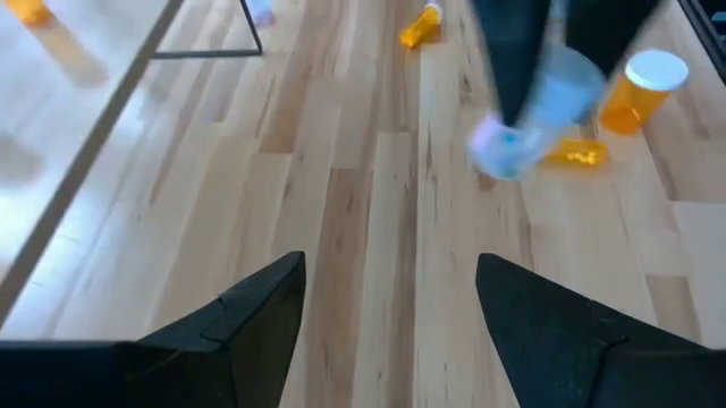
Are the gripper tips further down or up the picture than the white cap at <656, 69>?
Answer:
down
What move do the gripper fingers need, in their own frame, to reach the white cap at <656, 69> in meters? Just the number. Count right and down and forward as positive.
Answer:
(0.245, -0.060, 0.247)
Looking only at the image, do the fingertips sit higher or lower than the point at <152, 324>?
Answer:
higher
